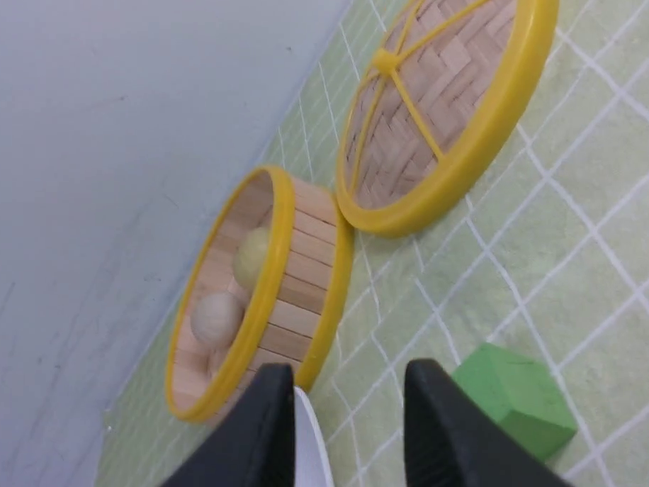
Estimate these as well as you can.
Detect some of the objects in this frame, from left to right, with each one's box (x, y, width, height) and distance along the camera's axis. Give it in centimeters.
1. bamboo steamer basket: [165, 166, 189, 256]; 45.6 cm
2. green block: [452, 343, 125, 118]; 25.2 cm

